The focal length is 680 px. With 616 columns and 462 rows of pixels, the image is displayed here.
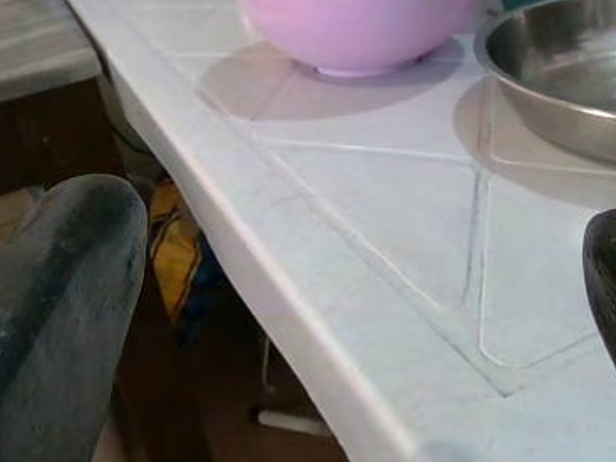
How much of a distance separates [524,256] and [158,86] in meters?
0.254

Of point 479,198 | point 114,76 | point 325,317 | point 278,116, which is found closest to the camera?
point 325,317

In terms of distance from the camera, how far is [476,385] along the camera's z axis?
0.562 feet

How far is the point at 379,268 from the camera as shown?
21.8 centimetres

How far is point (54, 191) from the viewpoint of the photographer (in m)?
0.090

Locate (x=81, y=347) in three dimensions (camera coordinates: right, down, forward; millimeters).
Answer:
(-25, 13, 77)

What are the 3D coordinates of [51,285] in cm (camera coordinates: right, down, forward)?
(-2.6, 0.5, 6.9)

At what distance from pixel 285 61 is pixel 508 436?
0.287 m

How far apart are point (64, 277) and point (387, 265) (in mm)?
156

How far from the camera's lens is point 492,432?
158mm

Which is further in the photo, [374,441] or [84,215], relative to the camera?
[374,441]

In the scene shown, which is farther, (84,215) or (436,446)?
(436,446)

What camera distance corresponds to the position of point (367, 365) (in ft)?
0.602

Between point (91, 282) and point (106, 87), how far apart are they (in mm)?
437

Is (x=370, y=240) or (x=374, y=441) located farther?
(x=370, y=240)

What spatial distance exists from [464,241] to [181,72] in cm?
24.2

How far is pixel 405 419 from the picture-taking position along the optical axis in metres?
0.167

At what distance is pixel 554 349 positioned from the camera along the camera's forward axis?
0.177 metres

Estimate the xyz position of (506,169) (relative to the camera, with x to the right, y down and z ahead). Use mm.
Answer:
(75, -23, 257)

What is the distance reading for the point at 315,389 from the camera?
0.692 ft

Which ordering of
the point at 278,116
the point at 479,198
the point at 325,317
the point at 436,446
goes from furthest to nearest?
the point at 278,116 → the point at 479,198 → the point at 325,317 → the point at 436,446

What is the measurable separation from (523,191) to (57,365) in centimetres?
20.3

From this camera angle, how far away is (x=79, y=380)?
0.256 feet
